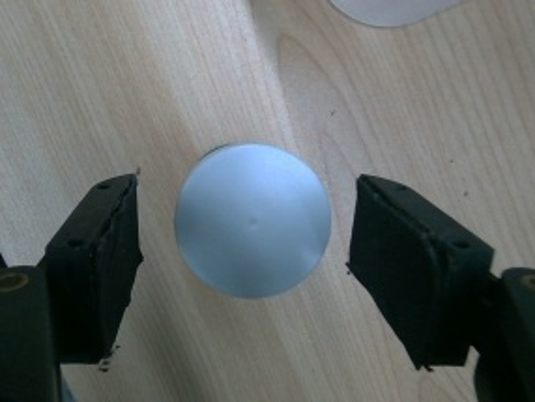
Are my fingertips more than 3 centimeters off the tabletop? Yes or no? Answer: yes
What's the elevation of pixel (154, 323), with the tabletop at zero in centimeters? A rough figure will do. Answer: 0 centimeters
